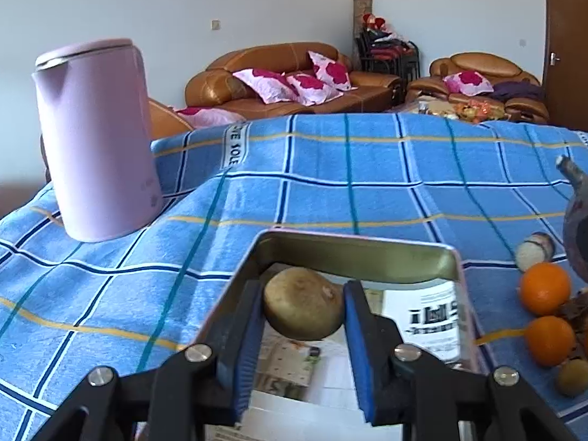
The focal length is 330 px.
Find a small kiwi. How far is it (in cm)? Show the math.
Pixel: (302, 304)
Opposite edges: (264, 303), (342, 303)
Span in the image = 342 − 264 = 78 px
Real span ≈ 2.6 cm
Distance = focal length × real span ÷ span in the image = 330 × 2.6 ÷ 78 = 11.0 cm
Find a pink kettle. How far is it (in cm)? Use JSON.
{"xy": [92, 97], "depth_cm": 26.5}
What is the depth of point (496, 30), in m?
3.115
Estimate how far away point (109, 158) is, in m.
0.301
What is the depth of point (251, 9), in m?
2.635
